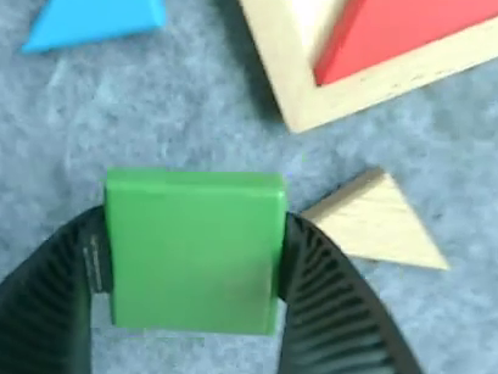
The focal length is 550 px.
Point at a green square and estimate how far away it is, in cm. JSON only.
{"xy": [194, 235], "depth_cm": 11.3}
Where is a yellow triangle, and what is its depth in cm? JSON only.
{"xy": [368, 217], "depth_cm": 14.1}
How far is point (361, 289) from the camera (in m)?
0.095
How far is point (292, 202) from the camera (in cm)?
14.9
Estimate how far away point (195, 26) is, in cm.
13.3
